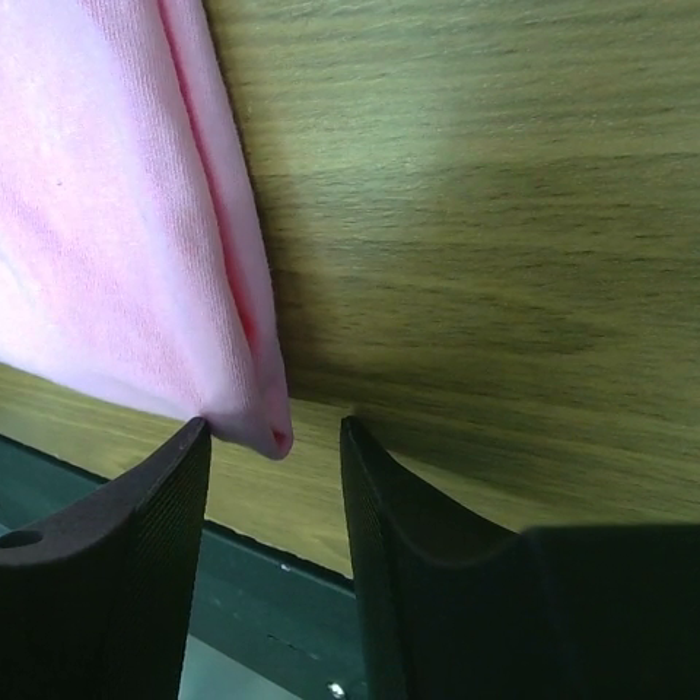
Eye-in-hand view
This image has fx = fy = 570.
What's the spacing between the jaw tips and the pink cloth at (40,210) (millimeters)?
Roughly 82 millimeters.
